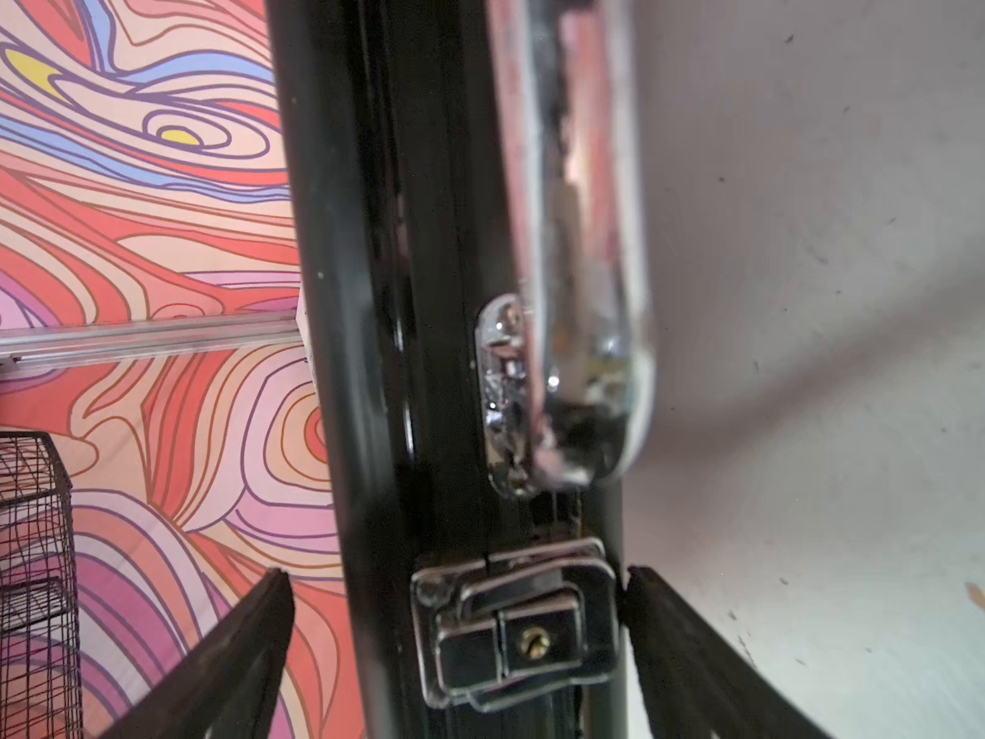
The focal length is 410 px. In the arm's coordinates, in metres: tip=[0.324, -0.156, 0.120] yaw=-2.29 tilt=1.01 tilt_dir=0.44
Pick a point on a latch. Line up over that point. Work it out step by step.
Latch: at (512, 614)
Where the gripper would land: (450, 597)
Offset right in the image ~ 0.019 m
Offset up in the image ~ 0.006 m, after correcting for the viewing angle (in raw pixels, the point is below the landing spot)
Image right, in the arm's axes = (cos(yaw), sin(yaw)) = (cos(-2.29), sin(-2.29)) = (-0.659, -0.752)
Image up, in the arm's axes = (-sin(yaw), cos(yaw)) = (0.752, -0.659)
Move = offset right * image right + offset up * image up = 0.019 * (-0.659, -0.752) + 0.006 * (0.752, -0.659) = (-0.008, -0.018) m
New position = tip + move = (0.324, -0.156) + (-0.008, -0.018) = (0.316, -0.174) m
Distance to move = sqrt((-0.008)**2 + (-0.018)**2) = 0.01970 m
Lined up before the move (within 0.02 m)? 0.01970 < 0.02, so yes
